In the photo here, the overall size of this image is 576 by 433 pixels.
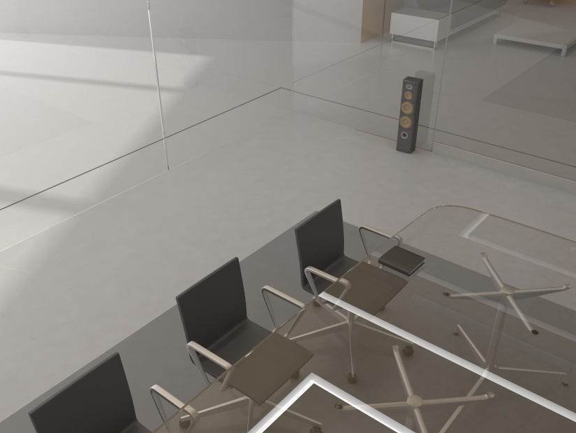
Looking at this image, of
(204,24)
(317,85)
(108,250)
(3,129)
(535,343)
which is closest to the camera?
(535,343)

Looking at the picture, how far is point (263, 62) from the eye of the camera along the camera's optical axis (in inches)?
249

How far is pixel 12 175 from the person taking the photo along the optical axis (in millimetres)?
4500

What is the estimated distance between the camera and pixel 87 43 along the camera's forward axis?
464 centimetres

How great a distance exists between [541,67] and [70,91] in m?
3.71

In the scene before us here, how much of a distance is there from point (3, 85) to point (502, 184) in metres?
4.09

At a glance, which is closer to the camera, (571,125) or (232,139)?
(571,125)

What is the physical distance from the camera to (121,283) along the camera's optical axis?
4.28 m

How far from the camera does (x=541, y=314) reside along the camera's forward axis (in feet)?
9.52

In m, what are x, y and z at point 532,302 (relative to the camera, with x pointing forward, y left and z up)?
(2.98, -1.15, -0.41)

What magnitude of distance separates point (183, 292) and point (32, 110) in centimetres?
236

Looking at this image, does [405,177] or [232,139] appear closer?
[405,177]

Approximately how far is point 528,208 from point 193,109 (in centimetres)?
304

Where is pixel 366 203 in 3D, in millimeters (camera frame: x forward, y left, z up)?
(5216, -656, 105)

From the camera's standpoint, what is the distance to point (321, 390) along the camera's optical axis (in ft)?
8.20

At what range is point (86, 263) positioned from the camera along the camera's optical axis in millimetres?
4486

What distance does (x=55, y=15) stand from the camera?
4364 millimetres

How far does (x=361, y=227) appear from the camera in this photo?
3.71 meters

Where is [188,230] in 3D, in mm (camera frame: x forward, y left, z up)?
(4866, 782, -110)

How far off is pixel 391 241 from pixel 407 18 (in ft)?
9.78

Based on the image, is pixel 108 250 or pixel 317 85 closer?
pixel 108 250

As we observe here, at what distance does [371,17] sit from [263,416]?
4.46m

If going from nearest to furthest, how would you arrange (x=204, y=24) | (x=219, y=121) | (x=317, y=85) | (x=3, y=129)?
(x=3, y=129)
(x=204, y=24)
(x=219, y=121)
(x=317, y=85)
